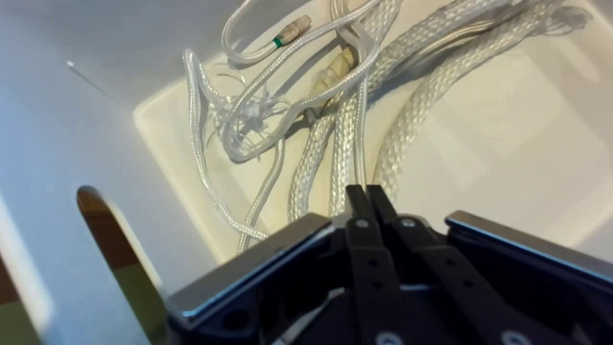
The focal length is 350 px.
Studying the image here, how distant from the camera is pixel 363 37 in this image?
25.2 centimetres

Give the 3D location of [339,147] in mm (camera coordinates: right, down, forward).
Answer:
(23, -17, 239)

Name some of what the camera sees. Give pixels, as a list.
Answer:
- thin rope [361,139]

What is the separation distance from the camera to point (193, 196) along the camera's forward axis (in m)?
0.25

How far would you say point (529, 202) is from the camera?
24.9cm

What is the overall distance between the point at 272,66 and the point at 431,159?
137 millimetres

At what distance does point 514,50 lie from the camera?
27.3cm

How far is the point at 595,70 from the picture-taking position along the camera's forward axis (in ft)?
0.89

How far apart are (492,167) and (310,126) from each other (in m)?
0.14

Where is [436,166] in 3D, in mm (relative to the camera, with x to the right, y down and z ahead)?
(94, -4, 254)

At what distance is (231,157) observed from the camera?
0.847 feet

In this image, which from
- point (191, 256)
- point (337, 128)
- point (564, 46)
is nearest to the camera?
point (191, 256)

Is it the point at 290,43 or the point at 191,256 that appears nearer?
the point at 191,256

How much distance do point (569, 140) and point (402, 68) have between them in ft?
0.45

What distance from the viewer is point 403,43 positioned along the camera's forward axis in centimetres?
24.2

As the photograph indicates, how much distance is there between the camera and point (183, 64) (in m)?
0.25

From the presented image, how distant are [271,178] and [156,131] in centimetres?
9.1

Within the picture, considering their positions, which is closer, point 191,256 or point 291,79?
point 191,256
